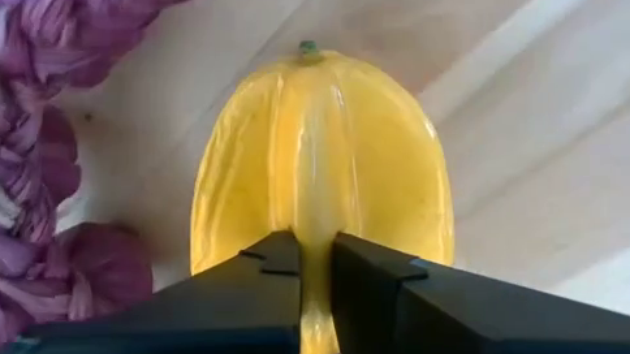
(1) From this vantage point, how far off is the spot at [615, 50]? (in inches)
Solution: Approximately 4.8 inches.
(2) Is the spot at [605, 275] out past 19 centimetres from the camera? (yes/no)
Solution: no
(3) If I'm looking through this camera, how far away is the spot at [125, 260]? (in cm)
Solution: Roughly 14.4 centimetres from the viewpoint.
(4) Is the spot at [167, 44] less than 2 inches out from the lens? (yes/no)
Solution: no
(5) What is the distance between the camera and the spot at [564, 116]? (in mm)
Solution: 132 millimetres from the camera.
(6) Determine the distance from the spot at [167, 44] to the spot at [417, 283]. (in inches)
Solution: That's roughly 4.2 inches.
